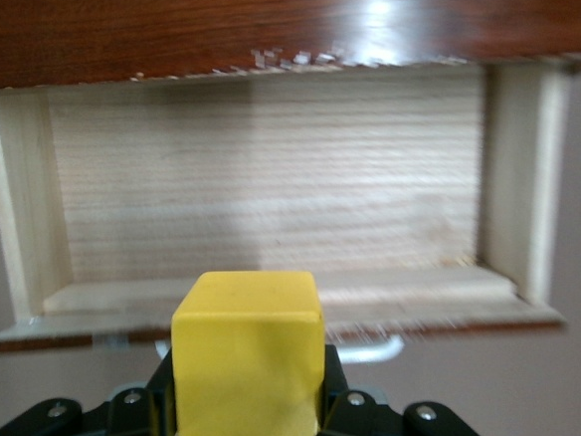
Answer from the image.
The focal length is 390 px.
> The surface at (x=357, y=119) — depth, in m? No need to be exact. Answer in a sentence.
The picture puts the surface at (x=357, y=119) at a depth of 0.26 m.
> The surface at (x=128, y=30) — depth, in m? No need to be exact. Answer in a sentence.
The picture puts the surface at (x=128, y=30) at a depth of 0.17 m.
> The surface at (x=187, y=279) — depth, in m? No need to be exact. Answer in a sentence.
The picture puts the surface at (x=187, y=279) at a depth of 0.27 m.
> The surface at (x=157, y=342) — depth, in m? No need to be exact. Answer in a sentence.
The picture puts the surface at (x=157, y=342) at a depth of 0.21 m.
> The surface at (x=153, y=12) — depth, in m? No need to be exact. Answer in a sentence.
The picture puts the surface at (x=153, y=12) at a depth of 0.17 m.
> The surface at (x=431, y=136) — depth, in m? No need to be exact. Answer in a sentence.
The picture puts the surface at (x=431, y=136) at a depth of 0.26 m.
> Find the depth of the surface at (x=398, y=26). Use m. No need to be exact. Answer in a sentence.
The camera is separated from the surface at (x=398, y=26) by 0.17 m.
